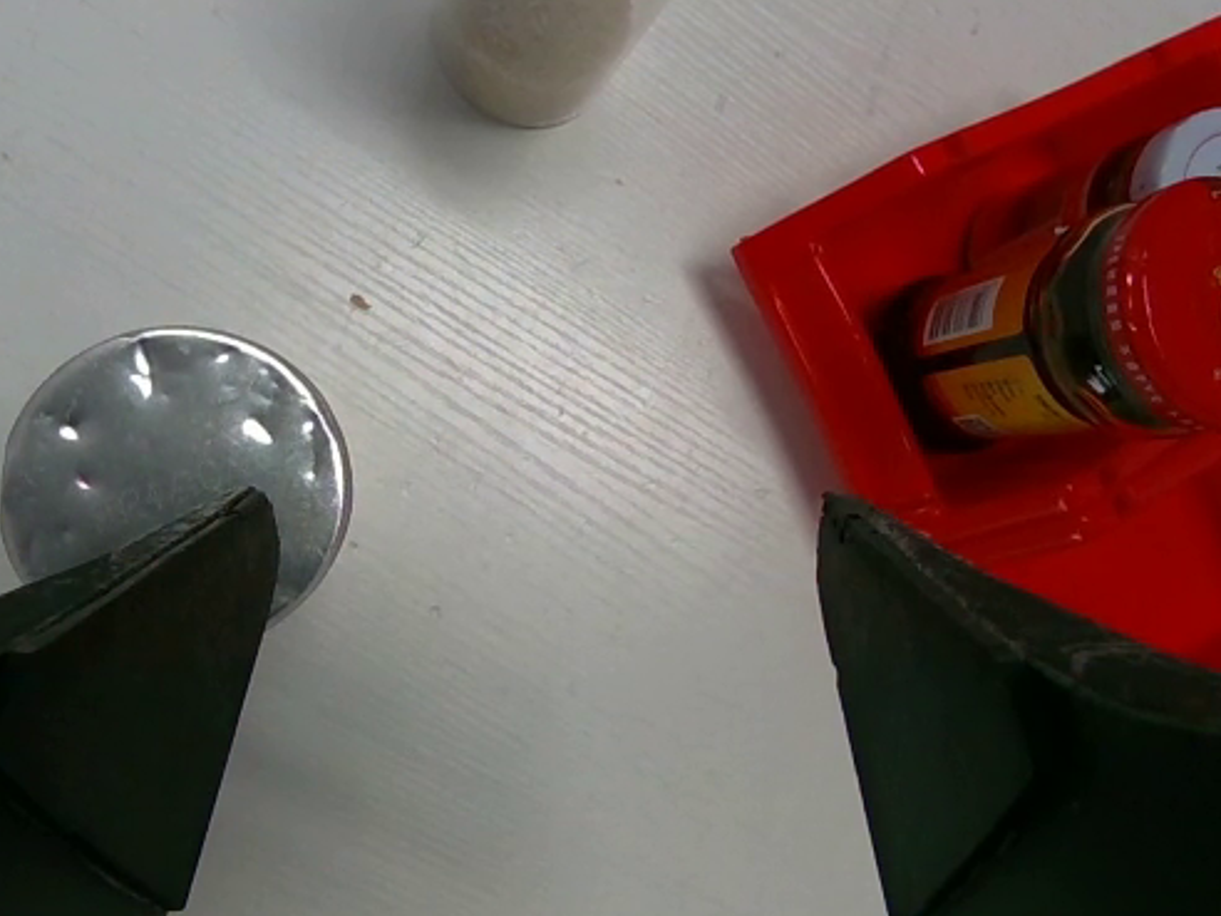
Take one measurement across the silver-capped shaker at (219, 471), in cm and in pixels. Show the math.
Physical size ~ 5.6 cm
Opposite edges: (9, 438), (350, 493)
Size in pixels = sqrt((350 - 9)**2 + (493 - 438)**2) = 345 px
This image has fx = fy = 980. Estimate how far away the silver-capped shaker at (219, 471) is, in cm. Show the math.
Distance from the camera = focal length * physical size / size in pixels = 980 * 5.6 / 345 = 15.9 cm
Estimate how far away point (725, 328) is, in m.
0.355
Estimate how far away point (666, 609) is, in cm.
34.1
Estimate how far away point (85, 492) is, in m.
0.161
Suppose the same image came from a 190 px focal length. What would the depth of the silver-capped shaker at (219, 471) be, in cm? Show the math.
Distance from the camera = focal length * physical size / size in pixels = 190 * 5.6 / 345 = 3.1 cm
